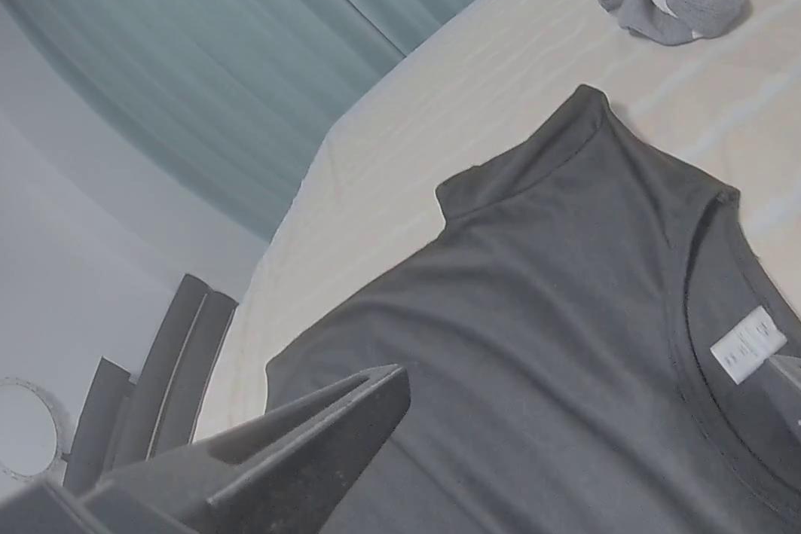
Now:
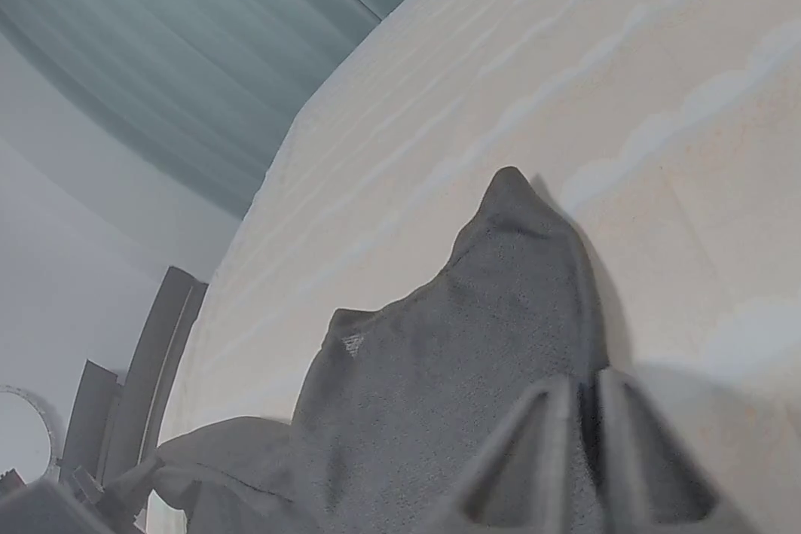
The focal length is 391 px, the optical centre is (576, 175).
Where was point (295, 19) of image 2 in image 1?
[323, 48]
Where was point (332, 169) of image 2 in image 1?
[401, 164]
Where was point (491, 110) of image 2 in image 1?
[533, 117]
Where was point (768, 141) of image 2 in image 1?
[657, 120]
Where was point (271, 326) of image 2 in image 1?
[363, 266]
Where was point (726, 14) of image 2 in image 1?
[651, 69]
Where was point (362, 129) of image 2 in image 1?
[425, 136]
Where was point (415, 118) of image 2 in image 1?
[476, 125]
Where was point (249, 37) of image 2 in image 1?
[279, 62]
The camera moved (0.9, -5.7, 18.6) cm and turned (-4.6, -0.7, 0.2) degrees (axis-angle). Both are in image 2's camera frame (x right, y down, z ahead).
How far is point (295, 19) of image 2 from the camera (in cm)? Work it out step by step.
In image 1: (323, 48)
Lens distortion: too large to triangulate
Depth ≈ 123.1 cm
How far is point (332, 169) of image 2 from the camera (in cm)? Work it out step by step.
In image 1: (401, 164)
Lens distortion: too large to triangulate
Depth ≈ 40.6 cm
